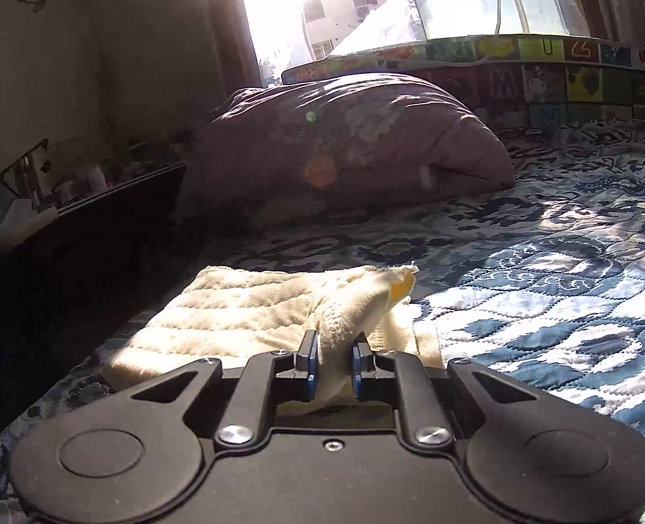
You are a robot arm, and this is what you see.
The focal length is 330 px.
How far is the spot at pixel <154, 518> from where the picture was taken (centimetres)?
It's about 3.6 centimetres away.
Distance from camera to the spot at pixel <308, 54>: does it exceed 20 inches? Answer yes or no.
yes
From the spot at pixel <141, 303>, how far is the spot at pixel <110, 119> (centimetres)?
That's roughly 138.0 centimetres.
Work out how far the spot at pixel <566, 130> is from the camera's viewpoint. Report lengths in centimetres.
It's 87.1 centimetres away.
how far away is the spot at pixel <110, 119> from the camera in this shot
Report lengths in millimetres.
1329 millimetres, roughly.
